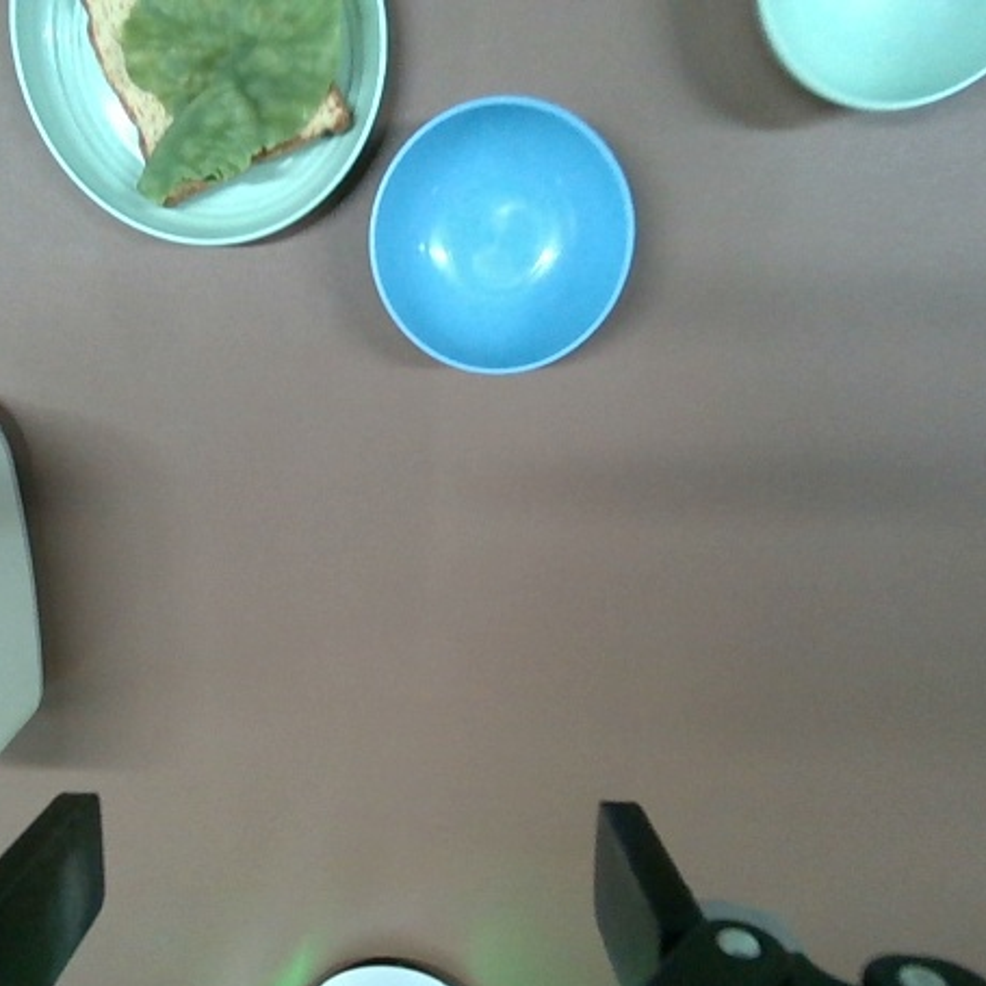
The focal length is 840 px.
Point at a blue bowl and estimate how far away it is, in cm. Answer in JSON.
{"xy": [506, 228], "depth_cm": 46.5}
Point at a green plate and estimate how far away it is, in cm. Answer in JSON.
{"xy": [85, 128], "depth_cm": 46.4}
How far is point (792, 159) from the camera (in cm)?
45.0
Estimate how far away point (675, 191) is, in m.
0.463
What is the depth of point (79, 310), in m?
0.512
